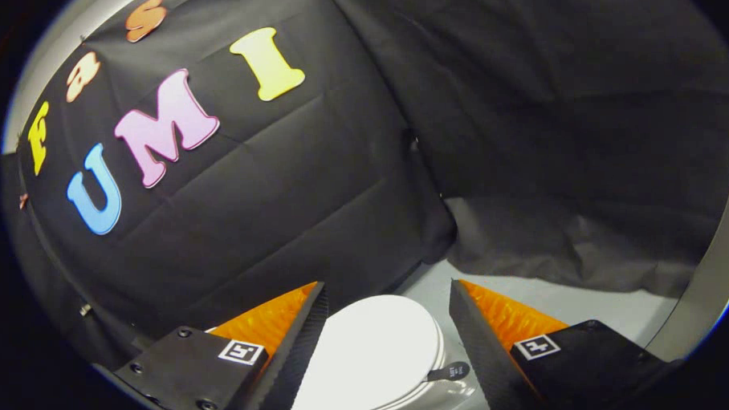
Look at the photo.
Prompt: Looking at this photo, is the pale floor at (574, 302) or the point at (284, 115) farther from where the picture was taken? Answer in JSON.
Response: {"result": "point at (284, 115)"}

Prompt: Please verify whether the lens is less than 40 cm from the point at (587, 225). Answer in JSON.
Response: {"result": false}

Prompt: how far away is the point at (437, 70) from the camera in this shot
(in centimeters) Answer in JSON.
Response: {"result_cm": 63.4}

